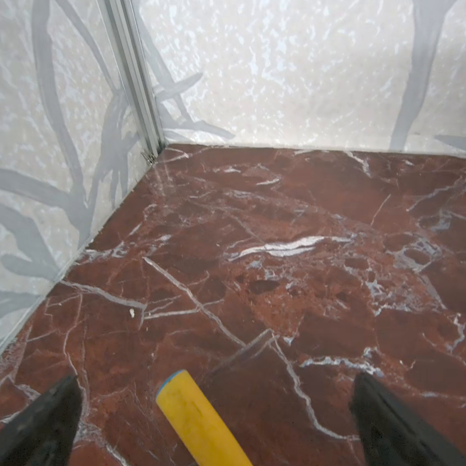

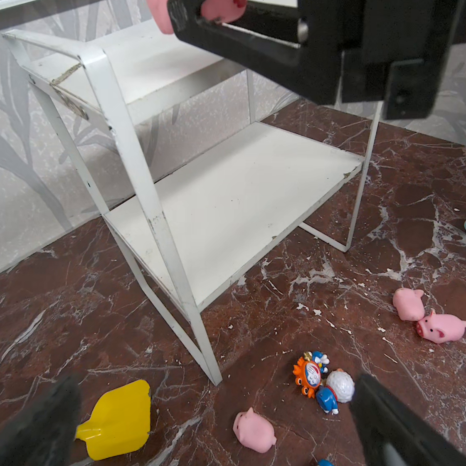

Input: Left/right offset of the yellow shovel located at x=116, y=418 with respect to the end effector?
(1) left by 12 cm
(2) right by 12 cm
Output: 1
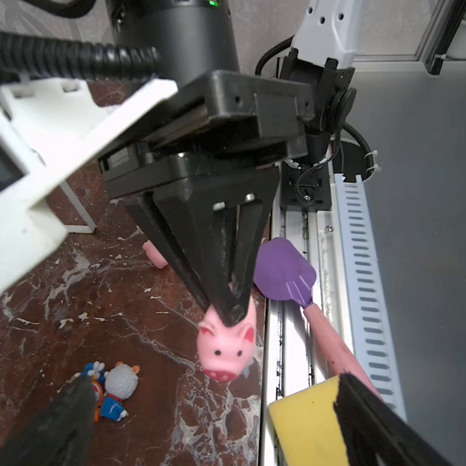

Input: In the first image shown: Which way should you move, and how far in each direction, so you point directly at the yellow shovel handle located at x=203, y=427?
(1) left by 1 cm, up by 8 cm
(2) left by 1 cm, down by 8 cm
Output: 2
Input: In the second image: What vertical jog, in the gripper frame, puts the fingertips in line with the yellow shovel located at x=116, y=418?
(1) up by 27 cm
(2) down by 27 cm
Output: 2
